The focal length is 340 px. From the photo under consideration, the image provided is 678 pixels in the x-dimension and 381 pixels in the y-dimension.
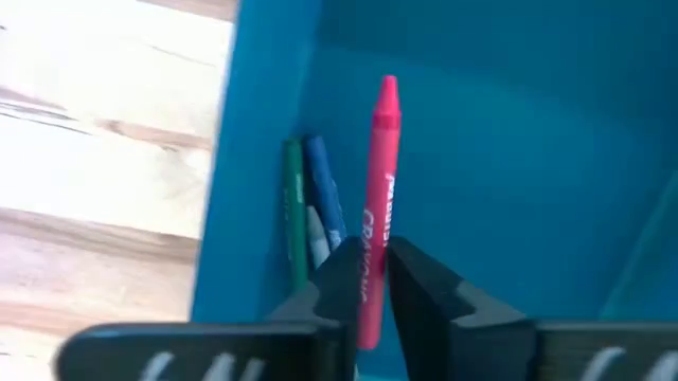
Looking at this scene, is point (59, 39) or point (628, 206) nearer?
point (59, 39)

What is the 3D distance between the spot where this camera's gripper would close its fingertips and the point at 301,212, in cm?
4.4

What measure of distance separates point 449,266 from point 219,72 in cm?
12.8

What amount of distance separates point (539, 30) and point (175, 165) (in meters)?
0.154

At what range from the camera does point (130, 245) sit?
0.480 feet

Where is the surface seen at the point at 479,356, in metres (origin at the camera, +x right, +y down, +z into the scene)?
(0.020, 0.024, 0.050)

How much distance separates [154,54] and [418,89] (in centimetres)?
10.1

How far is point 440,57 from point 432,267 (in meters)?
0.088

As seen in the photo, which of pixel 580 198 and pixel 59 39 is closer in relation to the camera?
pixel 59 39

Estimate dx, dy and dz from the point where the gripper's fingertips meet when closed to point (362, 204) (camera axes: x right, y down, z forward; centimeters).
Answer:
(-0.3, -1.3, 3.8)

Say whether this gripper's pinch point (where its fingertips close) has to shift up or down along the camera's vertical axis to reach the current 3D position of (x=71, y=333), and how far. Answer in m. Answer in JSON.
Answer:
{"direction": "down", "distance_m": 0.047}

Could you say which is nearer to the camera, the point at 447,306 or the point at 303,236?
the point at 447,306

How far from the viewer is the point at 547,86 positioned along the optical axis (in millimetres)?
139

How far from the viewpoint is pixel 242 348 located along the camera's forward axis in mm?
36

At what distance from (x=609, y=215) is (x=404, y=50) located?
0.121 meters

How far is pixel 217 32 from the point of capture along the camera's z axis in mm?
126

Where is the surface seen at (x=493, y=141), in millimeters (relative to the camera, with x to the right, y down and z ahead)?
(62, -21, 144)

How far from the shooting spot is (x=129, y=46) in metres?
0.125

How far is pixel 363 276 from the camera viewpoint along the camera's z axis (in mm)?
91

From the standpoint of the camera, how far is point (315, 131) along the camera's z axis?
5.42 inches

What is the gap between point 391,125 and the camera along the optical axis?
84mm

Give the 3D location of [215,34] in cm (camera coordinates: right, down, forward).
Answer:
(-4.8, -5.8, 12.7)

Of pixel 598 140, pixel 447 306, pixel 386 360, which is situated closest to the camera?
pixel 447 306

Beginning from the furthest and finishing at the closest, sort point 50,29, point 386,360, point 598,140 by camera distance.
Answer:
point 386,360 → point 598,140 → point 50,29

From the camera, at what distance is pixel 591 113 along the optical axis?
0.143m

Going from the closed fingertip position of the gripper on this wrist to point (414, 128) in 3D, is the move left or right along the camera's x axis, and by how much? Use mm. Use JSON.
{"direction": "right", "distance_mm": 18}

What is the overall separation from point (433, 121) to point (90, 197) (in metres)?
0.144
